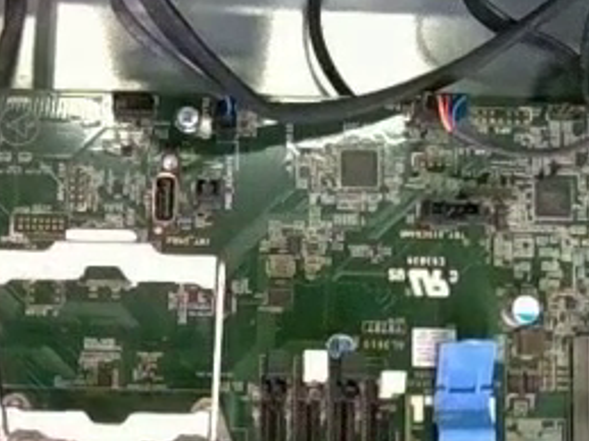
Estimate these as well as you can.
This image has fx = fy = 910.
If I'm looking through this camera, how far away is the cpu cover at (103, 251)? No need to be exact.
26 centimeters
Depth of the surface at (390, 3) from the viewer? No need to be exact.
30 centimeters
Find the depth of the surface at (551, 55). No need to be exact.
30 centimeters
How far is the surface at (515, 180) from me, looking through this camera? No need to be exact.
28 centimeters
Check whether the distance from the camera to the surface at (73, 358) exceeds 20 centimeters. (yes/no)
Yes
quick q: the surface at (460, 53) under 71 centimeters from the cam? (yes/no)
Yes
